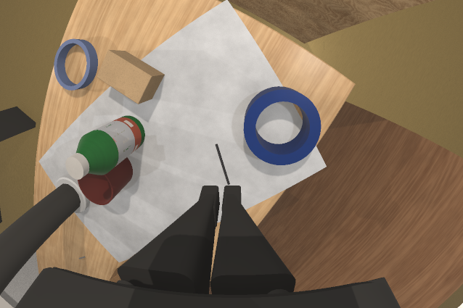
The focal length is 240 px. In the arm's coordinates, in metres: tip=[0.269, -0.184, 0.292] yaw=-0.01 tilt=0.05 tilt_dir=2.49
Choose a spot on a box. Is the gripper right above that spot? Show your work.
Box: pixel (130, 75)
Going straight down, the gripper lands at: (241, 104)
Error right in the image ≈ -0.154 m
Error up in the image ≈ 0.055 m
Image right, in the arm's axes = (cos(yaw), sin(yaw)) = (cos(-0.01), sin(-0.01)) = (1.000, -0.010)
Image up, in the arm's axes = (-sin(yaw), cos(yaw)) = (0.010, 1.000)
Move = error right × image right + error up × image up = -0.154 × (1.000, -0.010) + 0.055 × (0.010, 1.000) = (-0.153, 0.057) m
Goal = tip + move = (0.269, -0.184) + (-0.153, 0.057) = (0.116, -0.127) m
Length of the move = √((-0.153)² + 0.057²) = 0.163 m
Lined up (within 0.02 m)? 0.163 ≥ 0.02, so no
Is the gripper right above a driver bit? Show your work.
Driver bit: pixel (222, 164)
Going straight down, the gripper lands at: (241, 104)
Error right in the image ≈ -0.034 m
Error up in the image ≈ -0.097 m
Image right, in the arm's axes = (cos(yaw), sin(yaw)) = (cos(-0.01), sin(-0.01)) = (1.000, -0.010)
Image up, in the arm's axes = (-sin(yaw), cos(yaw)) = (0.010, 1.000)
Move = error right × image right + error up × image up = -0.034 × (1.000, -0.010) + (-0.097) × (0.010, 1.000) = (-0.035, -0.097) m
Goal = tip + move = (0.269, -0.184) + (-0.035, -0.097) = (0.234, -0.281) m
Length of the move = √((-0.035)² + (-0.097)²) = 0.103 m
Lined up (within 0.02 m)? 0.103 ≥ 0.02, so no
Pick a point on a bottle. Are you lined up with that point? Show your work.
Bottle: pixel (106, 147)
Going straight down, the gripper lands at: (241, 104)
Error right in the image ≈ -0.171 m
Error up in the image ≈ -0.031 m
Image right, in the arm's axes = (cos(yaw), sin(yaw)) = (cos(-0.01), sin(-0.01)) = (1.000, -0.010)
Image up, in the arm's axes = (-sin(yaw), cos(yaw)) = (0.010, 1.000)
Move = error right × image right + error up × image up = -0.171 × (1.000, -0.010) + (-0.031) × (0.010, 1.000) = (-0.171, -0.029) m
Goal = tip + move = (0.269, -0.184) + (-0.171, -0.029) = (0.098, -0.213) m
Length of the move = √((-0.171)² + (-0.029)²) = 0.173 m
Lined up (within 0.02 m)? 0.173 ≥ 0.02, so no
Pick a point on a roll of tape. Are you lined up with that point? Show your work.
Roll of tape: pixel (292, 146)
Going straight down, the gripper lands at: (241, 104)
Error right in the image ≈ 0.076 m
Error up in the image ≈ -0.060 m
Image right, in the arm's axes = (cos(yaw), sin(yaw)) = (cos(-0.01), sin(-0.01)) = (1.000, -0.010)
Image up, in the arm's axes = (-sin(yaw), cos(yaw)) = (0.010, 1.000)
Move = error right × image right + error up × image up = 0.076 × (1.000, -0.010) + (-0.060) × (0.010, 1.000) = (0.075, -0.061) m
Goal = tip + move = (0.269, -0.184) + (0.075, -0.061) = (0.344, -0.245) m
Length of the move = √(0.075² + (-0.061)²) = 0.097 m
Lined up (within 0.02 m)? 0.097 ≥ 0.02, so no
